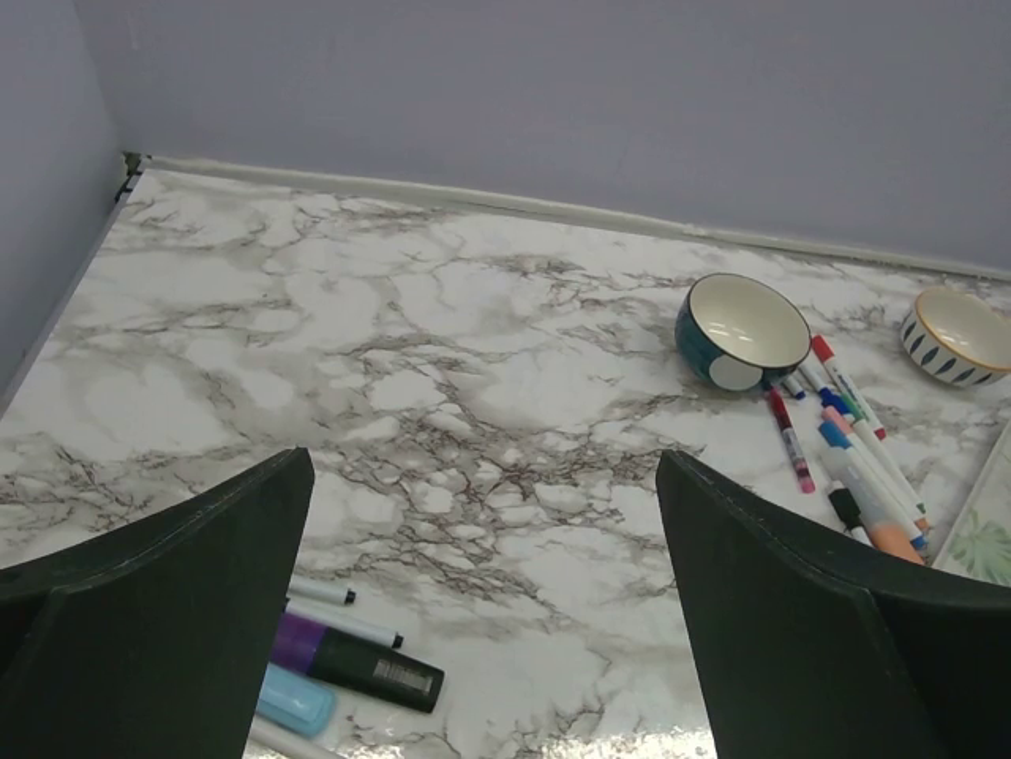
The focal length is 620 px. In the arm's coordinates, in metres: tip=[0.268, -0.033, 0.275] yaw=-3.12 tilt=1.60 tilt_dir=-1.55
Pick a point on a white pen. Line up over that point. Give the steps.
White pen: at (310, 609)
Spot straight below the gripper: (410, 726)
Error right in the picture ≈ -0.066 m
Error up in the picture ≈ 0.060 m
Picture right, in the arm's axes = (cos(yaw), sin(yaw)) = (cos(-3.12), sin(-3.12)) = (-1.000, -0.022)
Picture up, in the arm's axes = (-sin(yaw), cos(yaw)) = (0.022, -1.000)
Move = error right × picture right + error up × picture up = -0.066 × (-1.000, -0.022) + 0.060 × (0.022, -1.000) = (0.067, -0.059) m
New position = tip + move = (0.268, -0.033) + (0.067, -0.059) = (0.335, -0.092) m
Length of the move = √(0.067² + (-0.059)²) = 0.089 m
Lined up before moving (within 0.02 m)? 0.089 ≥ 0.02, so no
